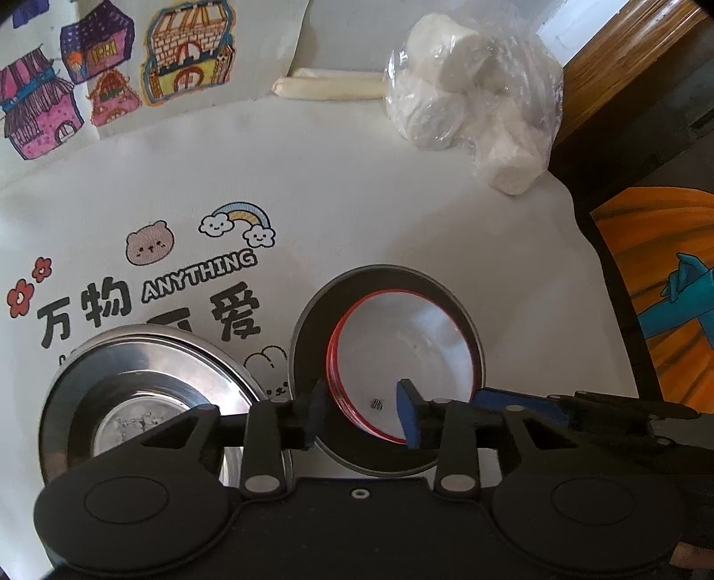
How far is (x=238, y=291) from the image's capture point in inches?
8.92

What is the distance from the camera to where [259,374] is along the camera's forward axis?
0.215 meters

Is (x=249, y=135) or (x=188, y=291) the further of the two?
(x=249, y=135)

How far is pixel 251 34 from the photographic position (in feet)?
0.686

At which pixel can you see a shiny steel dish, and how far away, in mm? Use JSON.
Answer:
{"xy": [147, 379], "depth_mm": 172}

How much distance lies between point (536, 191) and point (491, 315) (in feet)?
0.698

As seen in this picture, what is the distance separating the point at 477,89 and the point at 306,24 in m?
0.176

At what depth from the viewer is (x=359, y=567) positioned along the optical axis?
0.128 feet

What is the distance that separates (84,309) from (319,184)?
0.218 meters

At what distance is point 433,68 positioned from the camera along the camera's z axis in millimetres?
235

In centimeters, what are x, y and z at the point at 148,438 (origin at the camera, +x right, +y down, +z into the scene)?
(-5.8, 3.6, 7.3)

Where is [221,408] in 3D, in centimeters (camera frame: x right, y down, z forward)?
(-8.3, 6.1, 18.1)

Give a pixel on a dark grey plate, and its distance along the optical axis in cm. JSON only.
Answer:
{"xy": [464, 321], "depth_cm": 21.2}

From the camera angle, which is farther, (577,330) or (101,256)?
(577,330)

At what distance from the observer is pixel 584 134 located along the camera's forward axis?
36.8cm

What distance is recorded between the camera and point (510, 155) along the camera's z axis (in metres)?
0.291

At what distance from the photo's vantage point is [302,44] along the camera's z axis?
24.8cm

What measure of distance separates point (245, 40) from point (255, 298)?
0.762 ft

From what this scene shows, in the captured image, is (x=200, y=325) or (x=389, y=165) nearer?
(x=200, y=325)
